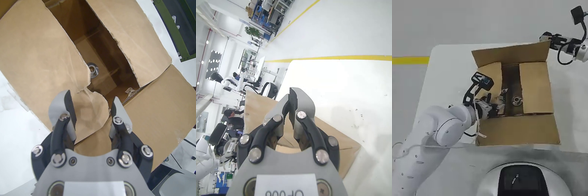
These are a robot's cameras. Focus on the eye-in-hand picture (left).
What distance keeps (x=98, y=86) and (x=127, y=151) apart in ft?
0.915

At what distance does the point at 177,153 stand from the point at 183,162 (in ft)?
0.612

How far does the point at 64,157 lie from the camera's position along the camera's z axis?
56 mm

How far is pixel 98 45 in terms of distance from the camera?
328 mm

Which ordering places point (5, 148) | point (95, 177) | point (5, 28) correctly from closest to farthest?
point (95, 177)
point (5, 28)
point (5, 148)

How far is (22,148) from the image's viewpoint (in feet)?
0.880

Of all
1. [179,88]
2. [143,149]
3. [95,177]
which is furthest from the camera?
[179,88]

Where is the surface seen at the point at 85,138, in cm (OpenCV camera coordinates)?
(-2.2, 7.5, 16.2)

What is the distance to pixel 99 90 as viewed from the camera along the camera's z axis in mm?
332

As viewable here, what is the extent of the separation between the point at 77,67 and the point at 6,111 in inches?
11.89

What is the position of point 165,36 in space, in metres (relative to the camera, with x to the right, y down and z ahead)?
(0.324, -0.292, 0.416)

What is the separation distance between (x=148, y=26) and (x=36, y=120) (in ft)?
1.317

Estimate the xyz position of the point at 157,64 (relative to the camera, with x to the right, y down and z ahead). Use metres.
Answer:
(0.120, -0.068, 0.180)

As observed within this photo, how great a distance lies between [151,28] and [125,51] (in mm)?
96

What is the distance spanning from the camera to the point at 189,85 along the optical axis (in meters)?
0.193

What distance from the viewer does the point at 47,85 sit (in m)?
0.133

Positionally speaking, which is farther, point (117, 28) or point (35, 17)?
point (117, 28)

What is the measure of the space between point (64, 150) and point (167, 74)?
0.239 metres

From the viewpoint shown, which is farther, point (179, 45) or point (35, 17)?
point (179, 45)

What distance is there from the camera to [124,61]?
0.347m

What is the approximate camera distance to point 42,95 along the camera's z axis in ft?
0.435

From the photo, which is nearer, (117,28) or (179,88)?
(117,28)

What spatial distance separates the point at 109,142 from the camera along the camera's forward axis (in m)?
0.161
